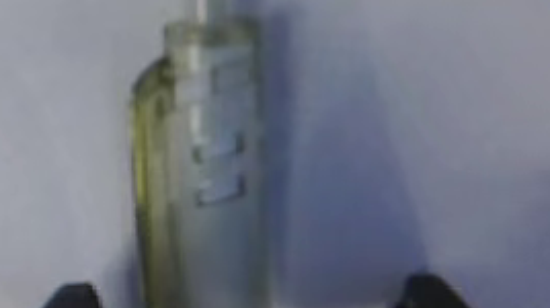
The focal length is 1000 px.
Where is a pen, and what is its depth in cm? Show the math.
Position in the image: (195, 105)
Opposite edges: (142, 278), (265, 273)
Apparent span = √((265 - 142)² + (278 - 273)²) = 123 px
Real span ≈ 1.5 cm
Distance from the camera = focal length · real span / apparent span = 1000 · 1.5 / 123 = 12.2 cm
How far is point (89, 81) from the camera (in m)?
0.120
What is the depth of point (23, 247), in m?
0.127
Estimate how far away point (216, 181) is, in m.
0.111
